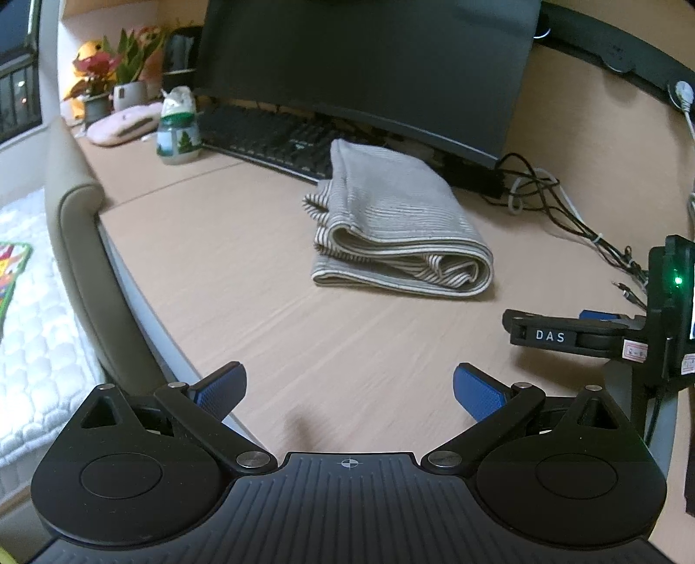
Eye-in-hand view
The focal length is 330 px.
larger camera distance the dark monitor at 369,65 or the green-lidded jar at 177,135: The green-lidded jar
distance camera to the tabletop at 209,278: 26.8 cm
camera-to-pixel 401,405 distance: 20.2 cm
